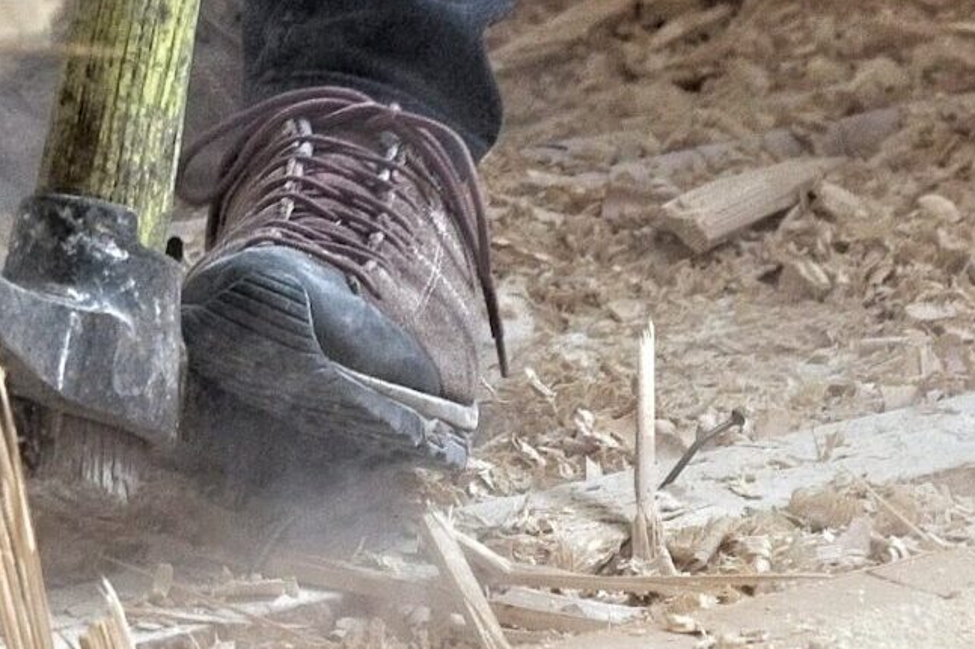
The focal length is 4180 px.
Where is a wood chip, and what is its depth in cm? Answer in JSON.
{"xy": [737, 201], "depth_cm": 231.1}
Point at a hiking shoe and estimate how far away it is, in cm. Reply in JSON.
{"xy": [341, 279], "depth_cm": 183.5}
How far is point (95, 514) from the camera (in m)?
1.760
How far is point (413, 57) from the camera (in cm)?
198.8
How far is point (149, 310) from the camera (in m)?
1.758
